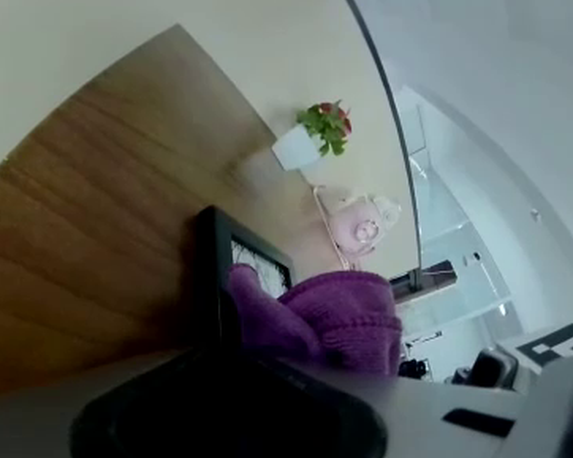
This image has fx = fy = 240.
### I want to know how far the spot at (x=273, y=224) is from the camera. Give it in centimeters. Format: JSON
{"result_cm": 26.4}

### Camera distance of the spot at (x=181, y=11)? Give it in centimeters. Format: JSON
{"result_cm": 28.1}

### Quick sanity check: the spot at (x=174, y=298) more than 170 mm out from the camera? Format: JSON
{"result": false}

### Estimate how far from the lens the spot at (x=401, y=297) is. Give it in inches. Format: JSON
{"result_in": 66.5}

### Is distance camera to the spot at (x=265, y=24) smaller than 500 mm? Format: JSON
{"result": true}

